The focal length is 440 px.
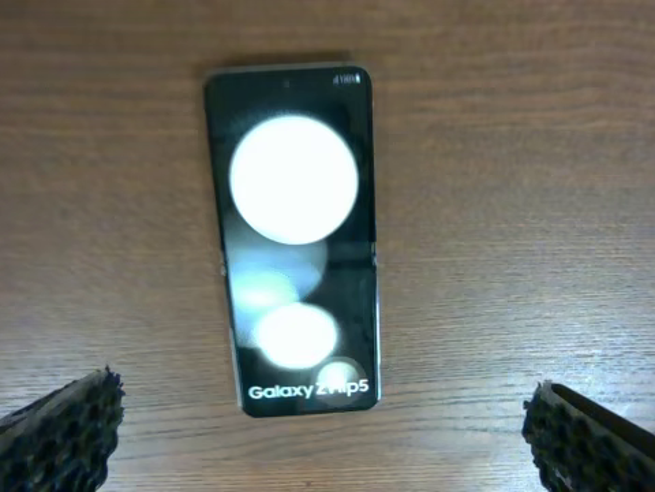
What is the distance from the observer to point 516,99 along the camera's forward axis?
0.198 meters

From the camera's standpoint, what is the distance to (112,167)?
0.201 m

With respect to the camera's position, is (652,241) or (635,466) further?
(652,241)

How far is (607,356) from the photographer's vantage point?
0.229 meters

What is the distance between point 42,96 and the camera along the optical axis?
7.62 inches

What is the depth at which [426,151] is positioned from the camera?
0.202 metres

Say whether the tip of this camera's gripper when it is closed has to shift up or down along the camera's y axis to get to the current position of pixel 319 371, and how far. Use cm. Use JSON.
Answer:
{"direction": "down", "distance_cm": 2.8}

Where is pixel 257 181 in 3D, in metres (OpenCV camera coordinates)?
(-0.031, -0.028, 0.196)

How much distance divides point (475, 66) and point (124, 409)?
239 mm

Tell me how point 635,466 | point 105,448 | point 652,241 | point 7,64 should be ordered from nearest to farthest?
point 635,466
point 105,448
point 7,64
point 652,241

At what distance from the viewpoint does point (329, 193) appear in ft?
0.651

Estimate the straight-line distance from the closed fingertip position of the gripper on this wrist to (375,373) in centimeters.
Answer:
13.2

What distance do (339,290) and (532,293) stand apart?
9.8 cm

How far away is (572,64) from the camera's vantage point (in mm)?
195

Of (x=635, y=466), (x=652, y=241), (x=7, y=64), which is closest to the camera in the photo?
(x=635, y=466)

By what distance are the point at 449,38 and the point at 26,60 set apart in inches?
7.18

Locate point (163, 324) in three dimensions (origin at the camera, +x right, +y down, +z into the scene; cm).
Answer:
(-8.1, 3.9, 21.9)

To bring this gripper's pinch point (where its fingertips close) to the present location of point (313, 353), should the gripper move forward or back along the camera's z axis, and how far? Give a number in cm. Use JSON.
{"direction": "forward", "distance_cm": 12.2}

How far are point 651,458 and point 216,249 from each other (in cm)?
18.1

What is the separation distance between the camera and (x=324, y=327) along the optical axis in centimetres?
21.4

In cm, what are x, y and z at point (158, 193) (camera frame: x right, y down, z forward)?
(-7.7, -2.4, 20.4)

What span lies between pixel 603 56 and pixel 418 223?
11.0 centimetres

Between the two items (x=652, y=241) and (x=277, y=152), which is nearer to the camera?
(x=277, y=152)

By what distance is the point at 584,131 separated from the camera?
201 millimetres

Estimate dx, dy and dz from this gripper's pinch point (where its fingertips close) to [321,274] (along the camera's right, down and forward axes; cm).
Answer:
(-0.3, -2.1, 11.3)

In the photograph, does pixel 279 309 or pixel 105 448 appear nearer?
pixel 105 448

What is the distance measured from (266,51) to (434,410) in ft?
0.640
